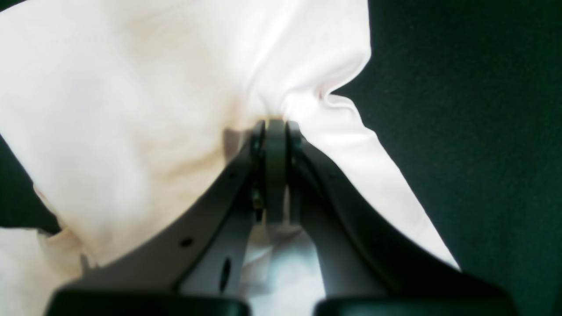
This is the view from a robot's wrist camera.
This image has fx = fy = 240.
lens-to-point at (87,113) distance: 10.9 centimeters
the point at (41,131) camera depth: 10.7 centimeters
depth of the point at (154,84): 11.3 centimeters
straight-line distance the point at (307,78) to the point at (76,258): 13.9 centimeters
distance between the point at (76,151) and the point at (41,131): 1.7 centimeters
